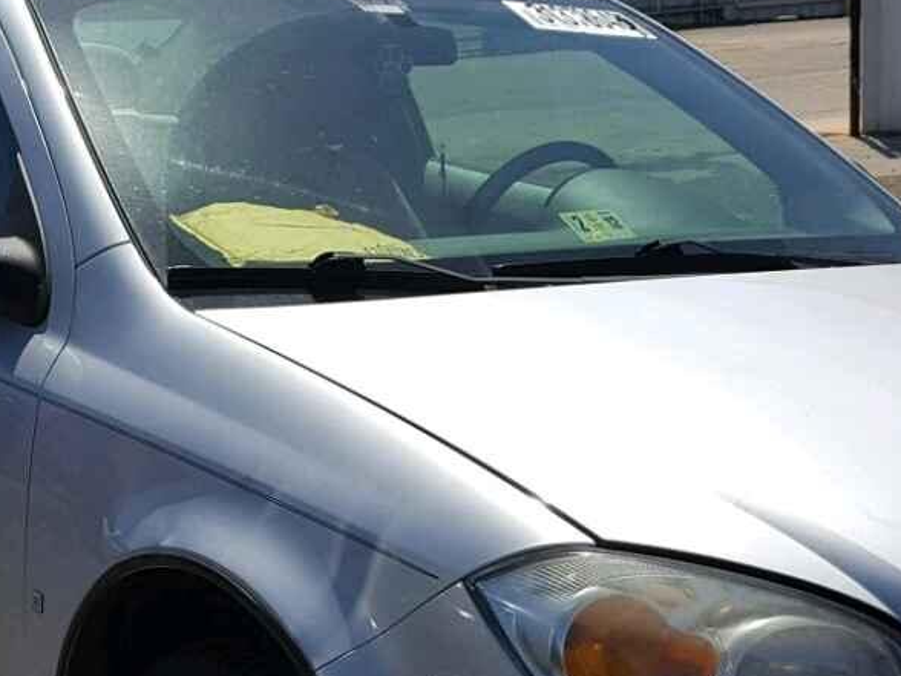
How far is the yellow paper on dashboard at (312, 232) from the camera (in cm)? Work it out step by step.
Edges: (170, 218), (423, 255)
Real span ~ 39.7 cm
Span in pixels = sqrt((423 - 170)**2 + (255 - 218)**2) = 256 px
Focal length ~ 2600 px
Distance = focal length * real span / span in pixels = 2600 * 39.7 / 256 = 403.2 cm
